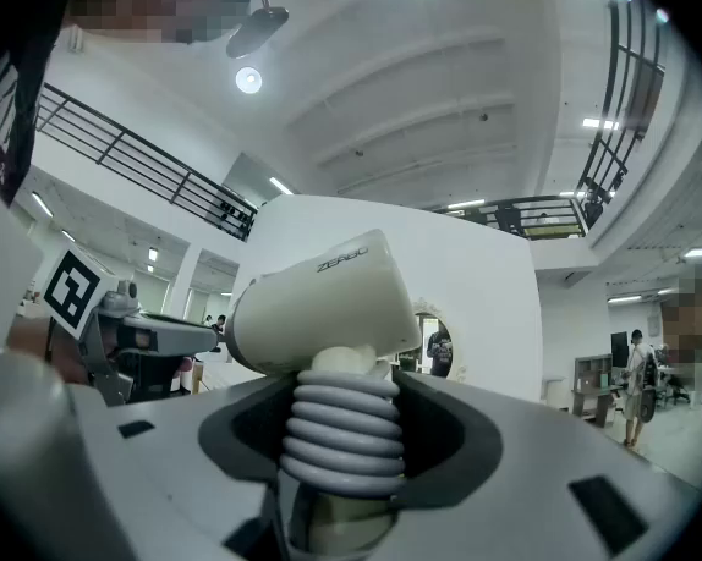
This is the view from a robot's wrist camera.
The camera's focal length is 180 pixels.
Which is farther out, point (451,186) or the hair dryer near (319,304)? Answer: Point (451,186).
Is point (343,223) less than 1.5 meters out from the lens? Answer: Nope.
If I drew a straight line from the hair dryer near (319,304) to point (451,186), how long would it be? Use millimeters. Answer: 6105 millimeters.
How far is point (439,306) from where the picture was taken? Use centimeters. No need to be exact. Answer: 118 centimeters.
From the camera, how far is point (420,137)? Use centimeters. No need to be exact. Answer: 369 centimeters.
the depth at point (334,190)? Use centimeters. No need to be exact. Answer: 577 centimeters.
